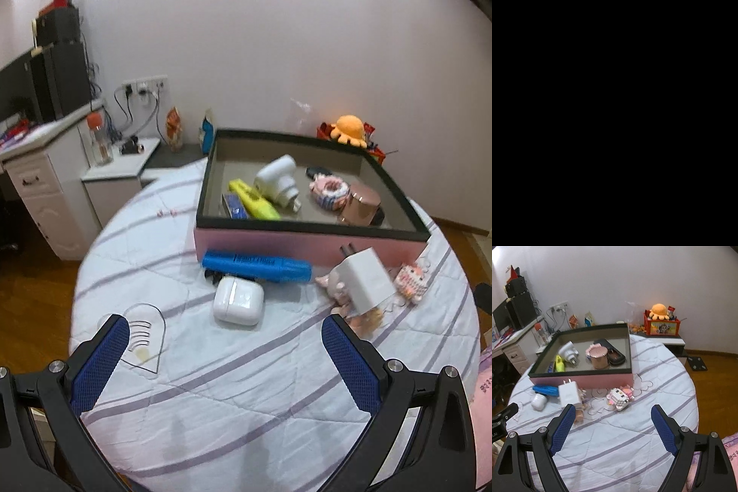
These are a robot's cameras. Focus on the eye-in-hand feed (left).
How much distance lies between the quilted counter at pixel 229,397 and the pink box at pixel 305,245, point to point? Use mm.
My estimate is 156 mm.
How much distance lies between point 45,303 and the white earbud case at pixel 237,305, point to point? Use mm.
My estimate is 1245 mm.
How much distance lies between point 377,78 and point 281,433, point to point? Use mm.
My estimate is 1418 mm.
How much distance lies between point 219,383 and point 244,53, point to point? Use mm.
My estimate is 1197 mm.
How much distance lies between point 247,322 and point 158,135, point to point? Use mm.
My estimate is 1221 mm.
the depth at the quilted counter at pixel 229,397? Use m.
Roughly 0.153 m.
